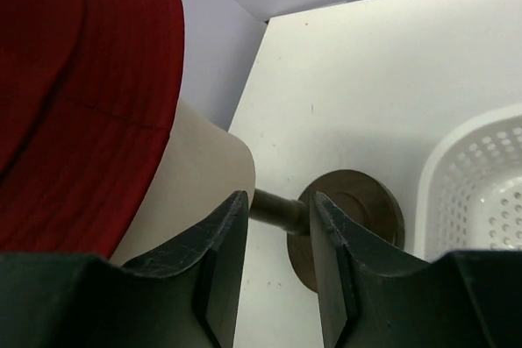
### Is the basket at [500, 188] on the right-hand or left-hand side of the dark red bucket hat at [80, 109] in this picture?
right

### Which vertical direction in the frame gets the basket at [500, 188] over to the dark red bucket hat at [80, 109]?
up

### Answer farther or closer: relative to the camera, which way must the basket at [500, 188] move to reach the dark red bucket hat at [80, 109]?
closer

